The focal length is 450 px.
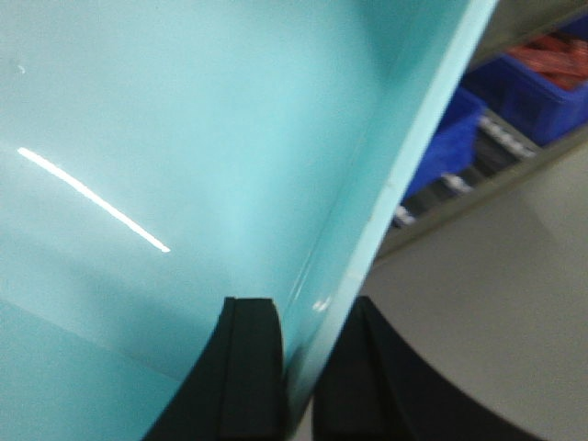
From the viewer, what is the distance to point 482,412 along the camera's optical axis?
6.7 cm

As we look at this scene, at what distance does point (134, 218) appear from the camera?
17.9 cm

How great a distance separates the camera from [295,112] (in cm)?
17.1

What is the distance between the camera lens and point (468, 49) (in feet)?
0.302

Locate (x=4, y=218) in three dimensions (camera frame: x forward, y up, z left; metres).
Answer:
(0.178, -0.004, 0.112)

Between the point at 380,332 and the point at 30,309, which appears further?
the point at 30,309

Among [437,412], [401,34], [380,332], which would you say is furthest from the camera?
[401,34]

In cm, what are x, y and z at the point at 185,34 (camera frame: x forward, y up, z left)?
(16.3, 6.2, 3.9)

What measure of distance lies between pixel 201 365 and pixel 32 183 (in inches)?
5.05

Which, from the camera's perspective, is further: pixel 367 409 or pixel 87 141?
pixel 87 141

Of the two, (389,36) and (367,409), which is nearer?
(367,409)

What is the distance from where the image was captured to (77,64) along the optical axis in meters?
0.163

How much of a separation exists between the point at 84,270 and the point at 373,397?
0.145 metres

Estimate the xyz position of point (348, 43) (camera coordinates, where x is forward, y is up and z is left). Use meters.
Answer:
(0.162, 0.059, -0.020)

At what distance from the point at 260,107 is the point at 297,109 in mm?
14

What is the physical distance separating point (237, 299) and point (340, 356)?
3.0 cm

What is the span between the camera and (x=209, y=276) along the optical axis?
186mm

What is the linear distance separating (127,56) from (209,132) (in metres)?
0.039

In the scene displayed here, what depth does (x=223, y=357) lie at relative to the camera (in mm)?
86

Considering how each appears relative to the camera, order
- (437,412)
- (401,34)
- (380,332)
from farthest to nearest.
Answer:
1. (401,34)
2. (380,332)
3. (437,412)

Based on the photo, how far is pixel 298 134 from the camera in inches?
6.82

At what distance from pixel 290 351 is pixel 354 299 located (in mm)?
27

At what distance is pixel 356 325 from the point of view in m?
0.095
